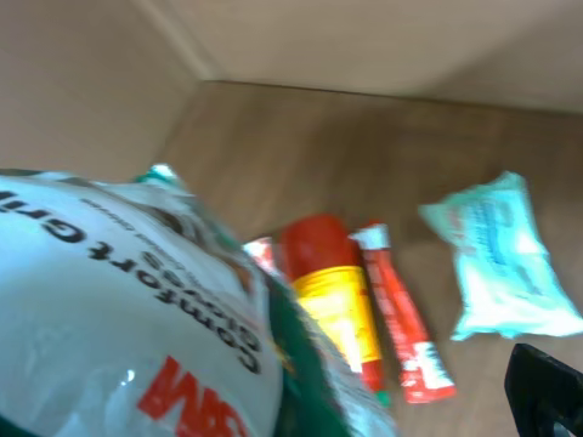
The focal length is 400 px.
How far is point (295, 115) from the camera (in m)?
0.46
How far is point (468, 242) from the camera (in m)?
0.29
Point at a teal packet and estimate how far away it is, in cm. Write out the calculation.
Pixel: (481, 219)
Edge pixels: (464, 191), (522, 333)
Size in the image = √((522 − 464)² + (333 − 191)²) = 153 px
True size ≈ 11.2 cm
Depth = focal length × true size ÷ size in the image = 400 × 11.2 ÷ 153 = 29.3 cm
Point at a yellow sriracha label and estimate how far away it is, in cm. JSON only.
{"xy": [329, 289], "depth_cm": 30.4}
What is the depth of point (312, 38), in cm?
39.4
